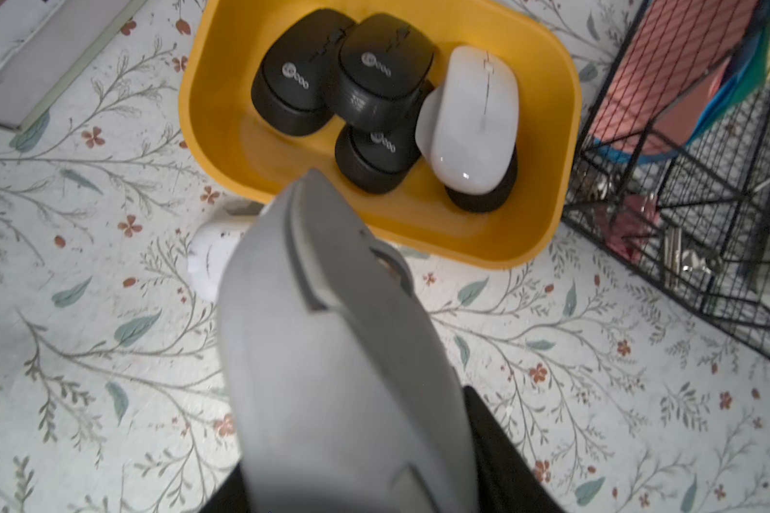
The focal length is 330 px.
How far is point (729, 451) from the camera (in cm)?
31.6
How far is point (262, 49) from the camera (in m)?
0.238
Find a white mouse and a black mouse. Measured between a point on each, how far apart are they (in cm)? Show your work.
White mouse: pixel (468, 117), depth ≈ 21.7 cm
Black mouse: pixel (288, 84), depth ≈ 22.0 cm
Gap in the image plane ≈ 12.3 cm
Depth gap = 22.0 - 21.7 = 0.3 cm
Distance = √(gap in the image plane² + depth gap²) = √(12.3² + 0.3²) = 12.3 cm
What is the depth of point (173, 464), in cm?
22.3
